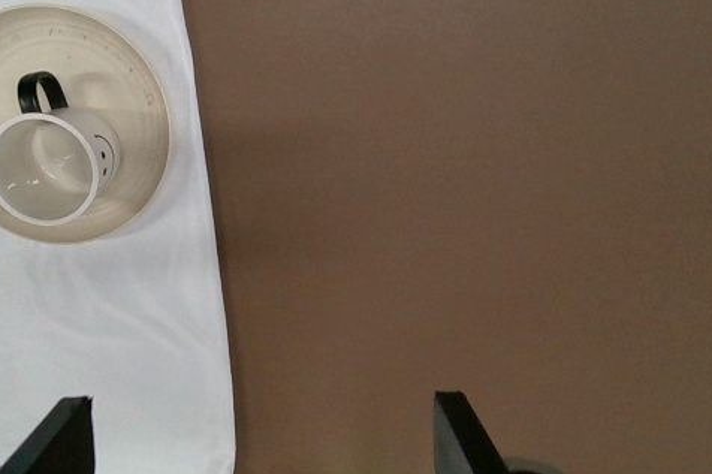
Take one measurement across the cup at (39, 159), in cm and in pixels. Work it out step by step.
Real size ≈ 10.8 cm
Opposite edges: (1, 204), (84, 109)
Size in the image = √((84 - 1)² + (204 - 109)²) = 126 px
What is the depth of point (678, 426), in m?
0.657
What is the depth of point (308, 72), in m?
0.556
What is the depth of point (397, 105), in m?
0.564
